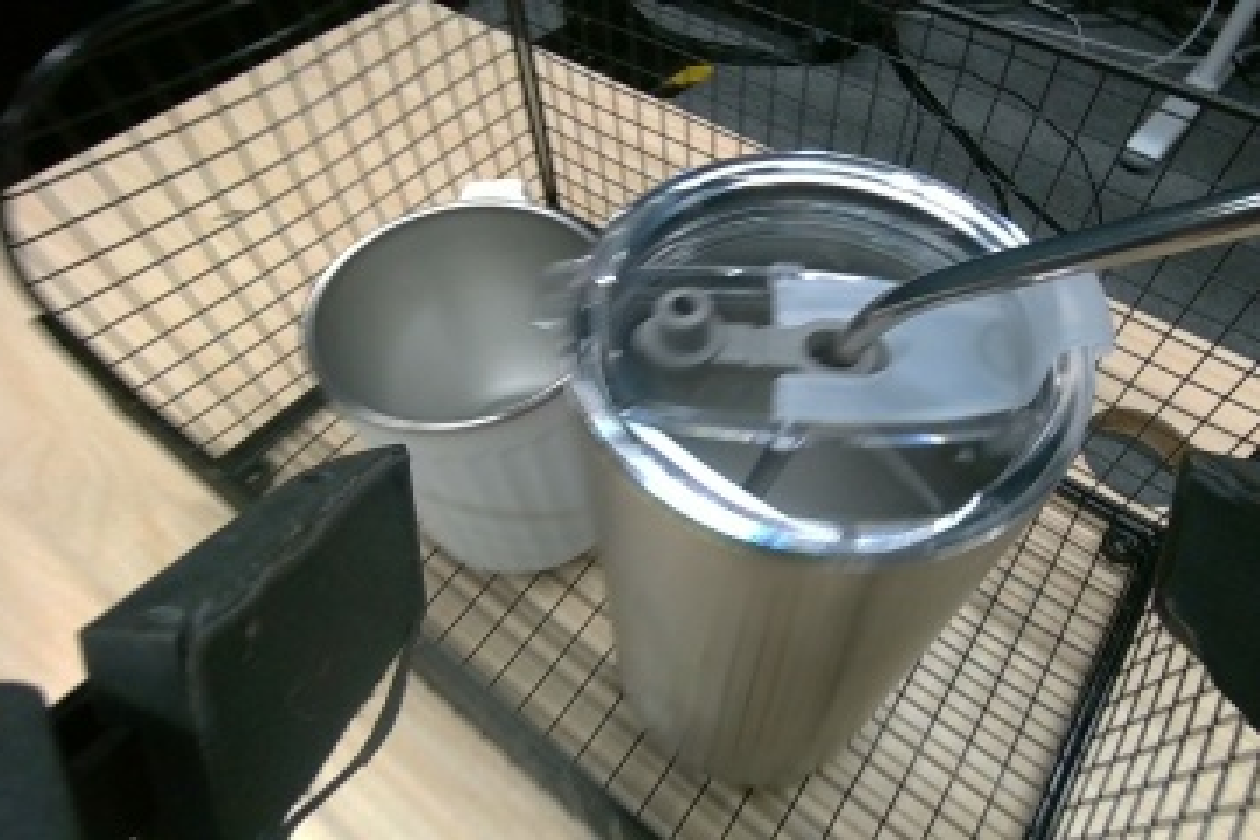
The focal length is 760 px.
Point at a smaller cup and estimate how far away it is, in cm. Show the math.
Position in the image: (435, 362)
Edges: (449, 204), (449, 551)
Apparent size = 551 − 204 = 347 px
True size ≈ 10.7 cm
Distance = focal length × true size / apparent size = 760 × 10.7 / 347 = 23.4 cm
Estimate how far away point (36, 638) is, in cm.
26.9
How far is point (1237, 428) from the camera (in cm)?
33.4
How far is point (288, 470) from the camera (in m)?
0.306
